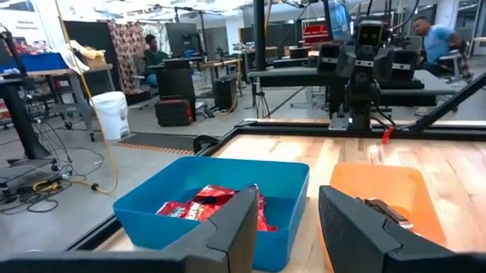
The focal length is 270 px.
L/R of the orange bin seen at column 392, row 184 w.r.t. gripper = Right
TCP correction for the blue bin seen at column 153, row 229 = 158 mm left / 164 mm down
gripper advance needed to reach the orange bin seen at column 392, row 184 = 281 mm
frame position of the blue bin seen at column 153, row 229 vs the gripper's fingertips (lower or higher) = Lower
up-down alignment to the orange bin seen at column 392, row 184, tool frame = 139 mm down
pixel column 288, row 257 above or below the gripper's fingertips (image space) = Below
